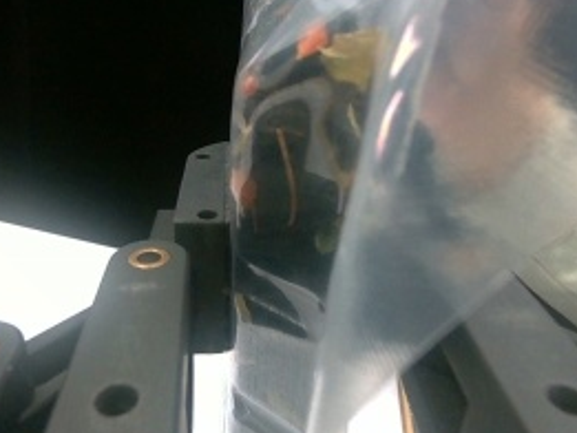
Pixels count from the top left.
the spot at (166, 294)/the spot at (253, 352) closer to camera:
the spot at (166, 294)
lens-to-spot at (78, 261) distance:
49.7 cm
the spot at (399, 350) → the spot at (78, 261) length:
48.7 cm
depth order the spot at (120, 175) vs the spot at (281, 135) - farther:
the spot at (120, 175)
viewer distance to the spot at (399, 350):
7.6 cm
